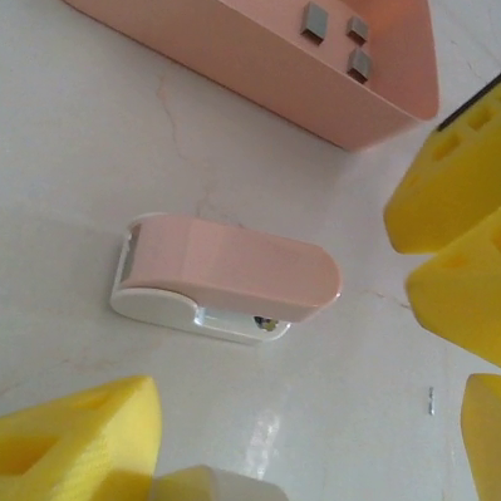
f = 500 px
Laterally, the pink tray located at (278,54) lies away from the gripper tips by 0.013 metres left.
Projected onto the approach axis, the distance from the fingertips to the pink tray located at (278,54) comes to 0.137 metres.
The up/down move of the end effector in its own frame that lines it up with the pink tray located at (278,54) is 0.045 metres up.
